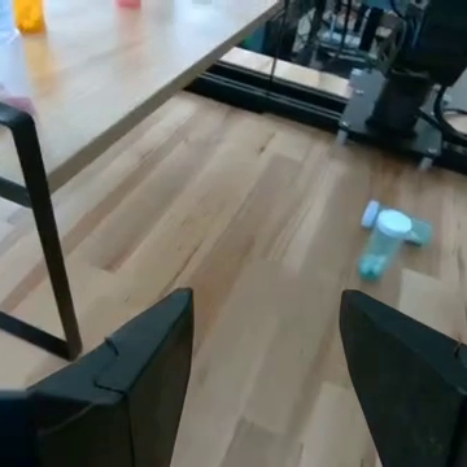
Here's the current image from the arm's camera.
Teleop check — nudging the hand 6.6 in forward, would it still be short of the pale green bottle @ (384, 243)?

yes

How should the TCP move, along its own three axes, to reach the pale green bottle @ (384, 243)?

4.3 in right, 2.6 in down, 8.8 in forward

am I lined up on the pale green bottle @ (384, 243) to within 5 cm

no

